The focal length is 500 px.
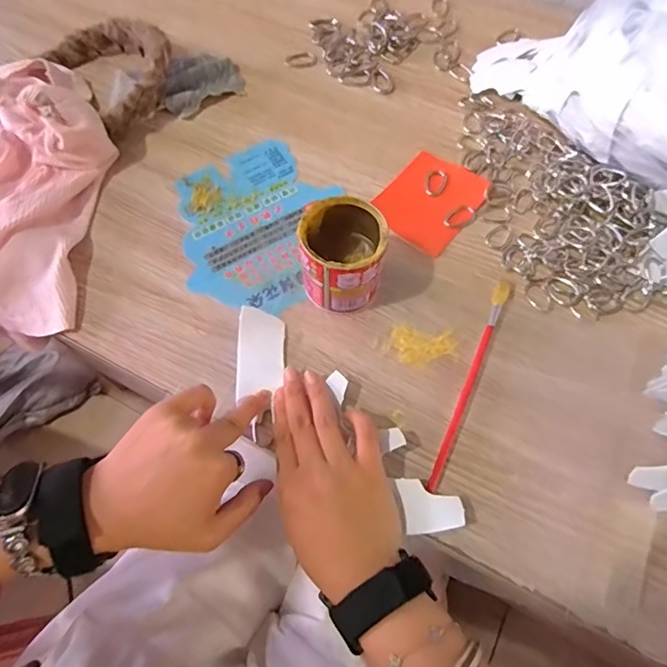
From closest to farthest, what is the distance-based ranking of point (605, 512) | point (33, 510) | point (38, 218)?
point (33, 510) < point (605, 512) < point (38, 218)

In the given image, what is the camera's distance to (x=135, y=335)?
401mm

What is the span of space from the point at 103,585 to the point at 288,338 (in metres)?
0.310

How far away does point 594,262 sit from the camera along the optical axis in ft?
1.366

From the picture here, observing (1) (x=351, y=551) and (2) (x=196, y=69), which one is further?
(2) (x=196, y=69)

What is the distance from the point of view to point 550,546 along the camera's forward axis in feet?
1.087

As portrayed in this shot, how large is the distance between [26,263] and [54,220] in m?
0.052

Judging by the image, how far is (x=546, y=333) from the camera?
400 millimetres

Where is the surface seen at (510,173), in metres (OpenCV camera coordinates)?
(0.166, -0.149, 0.466)

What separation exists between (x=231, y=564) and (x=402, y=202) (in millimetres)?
377

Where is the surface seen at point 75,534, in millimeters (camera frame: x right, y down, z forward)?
(-144, 112, 279)

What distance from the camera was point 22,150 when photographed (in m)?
0.471

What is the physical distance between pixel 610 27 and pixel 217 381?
1.380 feet

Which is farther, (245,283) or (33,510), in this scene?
(245,283)

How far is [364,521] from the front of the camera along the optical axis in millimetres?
311

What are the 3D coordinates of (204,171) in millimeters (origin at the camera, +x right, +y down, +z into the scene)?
(-121, -152, 468)

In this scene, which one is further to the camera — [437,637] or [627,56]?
[627,56]

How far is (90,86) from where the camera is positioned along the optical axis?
537 mm

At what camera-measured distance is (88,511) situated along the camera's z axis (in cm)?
27.9

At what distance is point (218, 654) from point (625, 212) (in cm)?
54.2

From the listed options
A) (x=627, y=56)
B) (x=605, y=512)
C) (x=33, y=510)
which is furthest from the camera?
(x=627, y=56)

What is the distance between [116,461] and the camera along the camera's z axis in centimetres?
29.2

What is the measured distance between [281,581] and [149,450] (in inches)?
11.64
